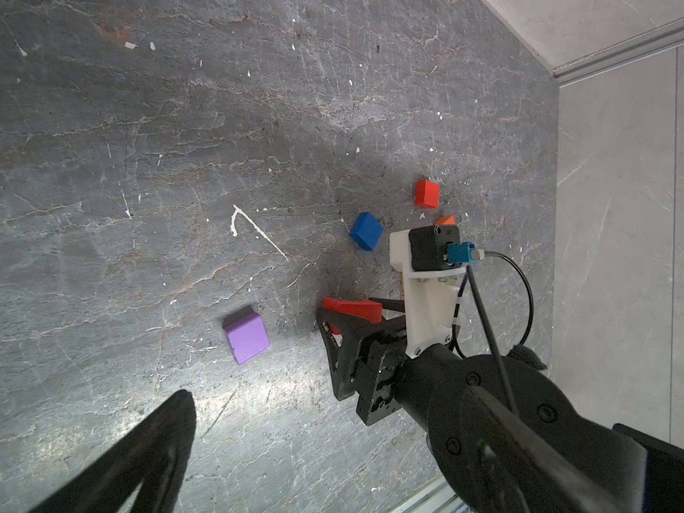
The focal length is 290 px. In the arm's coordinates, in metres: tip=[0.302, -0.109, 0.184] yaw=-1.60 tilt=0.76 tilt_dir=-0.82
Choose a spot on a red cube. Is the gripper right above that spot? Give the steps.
Red cube: pixel (425, 187)
Spot straight below the gripper: (208, 317)
Offset right in the image ≈ 0.260 m
Offset up in the image ≈ 0.129 m
Image right, in the arm's axes = (cos(yaw), sin(yaw)) = (cos(-1.60), sin(-1.60)) = (-0.029, -1.000)
Image up, in the arm's axes = (-sin(yaw), cos(yaw)) = (1.000, -0.029)
Move = offset right × image right + offset up × image up = 0.260 × (-0.029, -1.000) + 0.129 × (1.000, -0.029) = (0.121, -0.264) m
New position = tip + move = (0.302, -0.109) + (0.121, -0.264) = (0.423, -0.373) m
Distance to move = √(0.121² + (-0.264)²) = 0.290 m
Lined up (within 0.02 m)? 0.290 ≥ 0.02, so no
